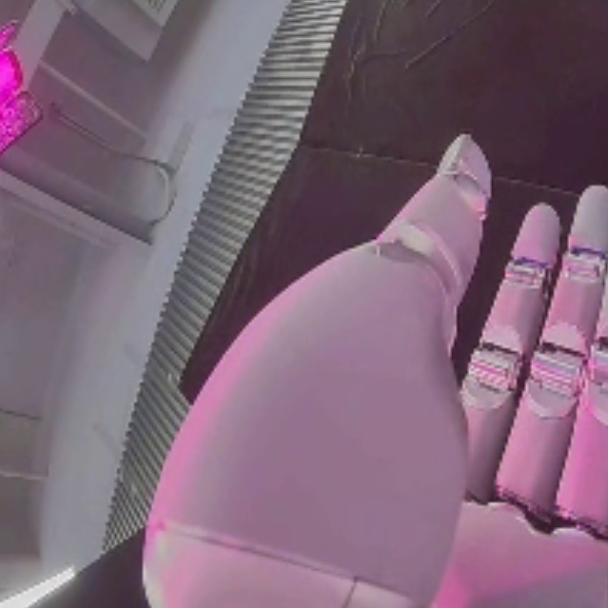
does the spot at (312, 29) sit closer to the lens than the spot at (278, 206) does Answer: no
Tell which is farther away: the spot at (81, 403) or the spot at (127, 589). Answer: spot at (81, 403)
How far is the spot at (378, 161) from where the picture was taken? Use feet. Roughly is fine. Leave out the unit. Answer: 3
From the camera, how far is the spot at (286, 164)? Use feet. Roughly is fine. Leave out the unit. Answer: 4
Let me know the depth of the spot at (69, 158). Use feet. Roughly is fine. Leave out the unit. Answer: 7
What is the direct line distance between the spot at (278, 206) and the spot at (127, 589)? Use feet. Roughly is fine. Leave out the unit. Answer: 3
